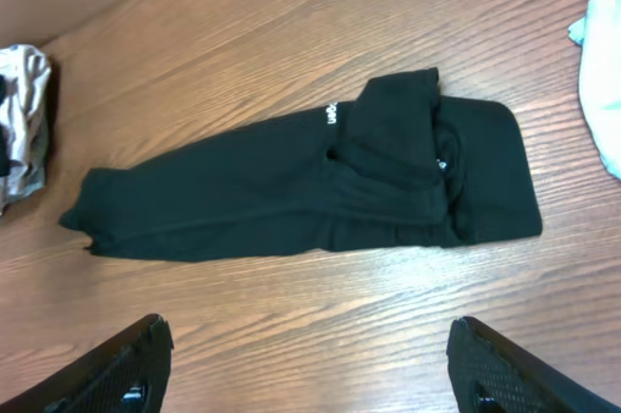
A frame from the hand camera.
How far does the hand need to go straight ahead to be even with the black fabric at (296, 185), in cm?
About 35.2 cm.
Whether the black fabric at (296, 185) is to the gripper's right.
No.
